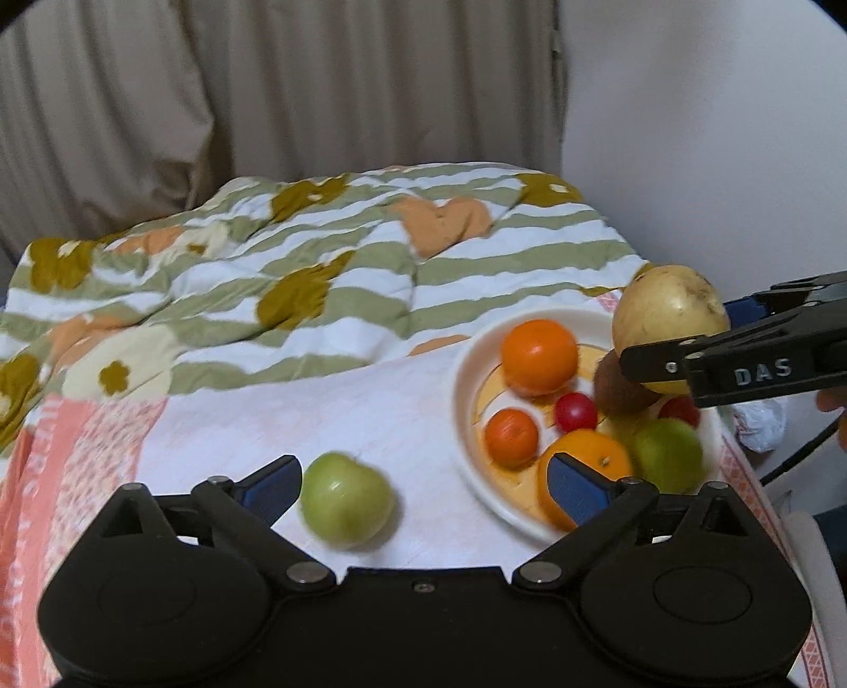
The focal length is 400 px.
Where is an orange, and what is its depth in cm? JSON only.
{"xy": [539, 356], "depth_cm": 26.2}
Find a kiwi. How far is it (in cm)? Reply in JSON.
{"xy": [615, 395], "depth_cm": 24.9}
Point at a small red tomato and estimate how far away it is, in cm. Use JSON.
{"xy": [575, 412], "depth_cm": 24.5}
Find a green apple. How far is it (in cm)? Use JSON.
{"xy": [345, 498], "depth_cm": 20.0}
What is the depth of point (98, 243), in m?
0.90
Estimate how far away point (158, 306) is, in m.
0.71
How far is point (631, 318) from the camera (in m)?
0.18
